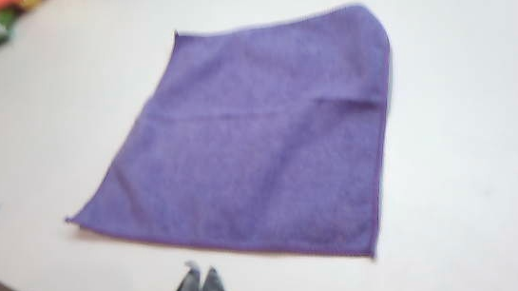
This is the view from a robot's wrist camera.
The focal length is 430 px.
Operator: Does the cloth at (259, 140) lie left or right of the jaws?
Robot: Right
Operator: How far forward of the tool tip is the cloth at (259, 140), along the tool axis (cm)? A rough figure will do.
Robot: 28 centimeters
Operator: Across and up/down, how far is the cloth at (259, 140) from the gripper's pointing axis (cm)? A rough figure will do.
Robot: Right: 2 centimeters, then down: 17 centimeters
